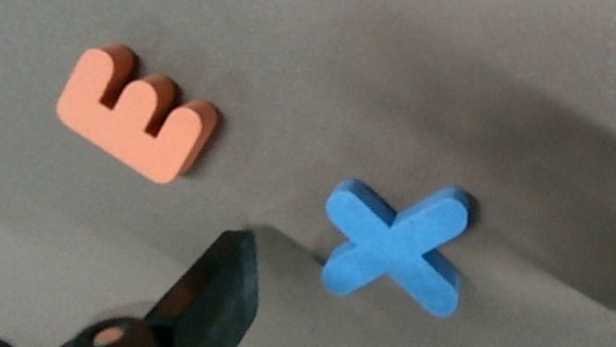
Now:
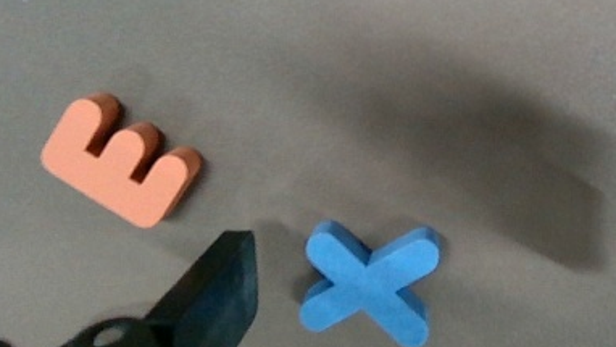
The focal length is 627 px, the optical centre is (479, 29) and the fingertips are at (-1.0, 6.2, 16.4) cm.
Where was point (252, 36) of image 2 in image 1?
out of view
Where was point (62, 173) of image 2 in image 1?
[77, 125]
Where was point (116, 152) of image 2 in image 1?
[130, 104]
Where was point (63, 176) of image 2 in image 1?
[78, 129]
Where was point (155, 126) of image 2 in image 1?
[170, 78]
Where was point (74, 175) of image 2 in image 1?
[89, 127]
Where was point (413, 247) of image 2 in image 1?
[440, 207]
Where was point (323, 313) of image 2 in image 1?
[346, 276]
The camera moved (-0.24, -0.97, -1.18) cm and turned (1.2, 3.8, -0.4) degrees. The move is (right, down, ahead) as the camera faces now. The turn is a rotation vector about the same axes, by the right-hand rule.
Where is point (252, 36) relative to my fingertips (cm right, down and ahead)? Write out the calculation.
Match in image 1: out of view, so can't triangulate
Depth ≈ 14.9 cm
Right of the camera = (x − centre x) × depth ÷ focal length = (252 − 479) × 14.9 ÷ 627 = -5.4 cm
Down from the camera = (y − centre y) × depth ÷ focal length = (36 − 29) × 14.9 ÷ 627 = 0.2 cm
From the fingertips = (right, down, depth) − fingertips = (-5.4, 0.2, 14.9) − (-1.0, 6.2, 16.4) = (-4.4, -6.0, -1.5) cm
If I closed now, would that point be between the fingertips? no
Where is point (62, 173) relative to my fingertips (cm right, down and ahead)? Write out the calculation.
Match in image 1: (77, 125)
Lens distortion: small
With the camera's turn undone = (77, 125) rotated by (-1.2, -3.8, 0.4) degrees = (13, 140)
Disparity in x = 13 − 62 = -49 px
Pixels from centre = 13 − 479 = -466 px
Depth = (focal length × move right − pixels from centre × move ahead) ÷ disparity = (627 × (-0.24) − (-466) × (-1.18)) ÷ (-49) = (-150.48 − 549.88) ÷ (-49) = -700.36 ÷ (-49) = 14.3 cm
Right of the camera = (x − centre x) × depth ÷ focal length = (62 − 479) × 14.3 ÷ 627 = -9.5 cm
Down from the camera = (y − centre y) × depth ÷ focal length = (173 − 29) × 14.3 ÷ 627 = 3.3 cm
From the fingertips = (right, down, depth) − fingertips = (-9.5, 3.3, 14.3) − (-1.0, 6.2, 16.4) = (-8.5, -2.9, -2.1) cm
If I closed now, would that point be between the fingertips? no
